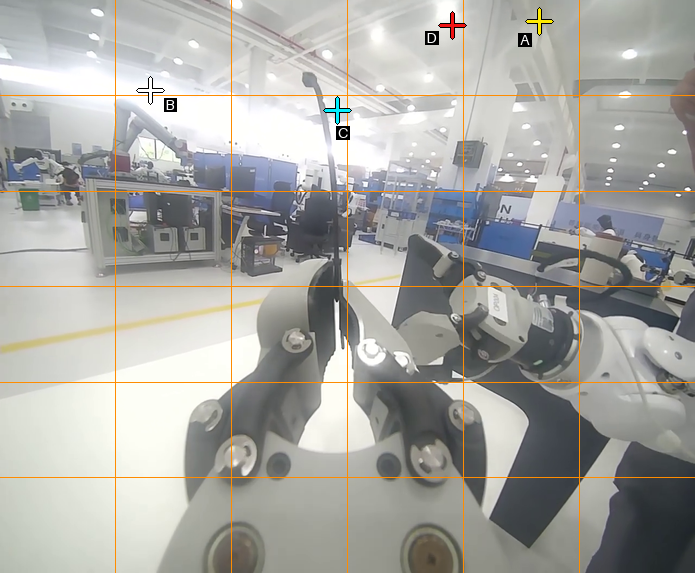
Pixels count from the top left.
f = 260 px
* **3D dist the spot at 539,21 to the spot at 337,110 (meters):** 5.26
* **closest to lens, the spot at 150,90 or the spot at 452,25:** spot at 452,25
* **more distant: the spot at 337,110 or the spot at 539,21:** spot at 337,110
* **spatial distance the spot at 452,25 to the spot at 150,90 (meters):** 6.73
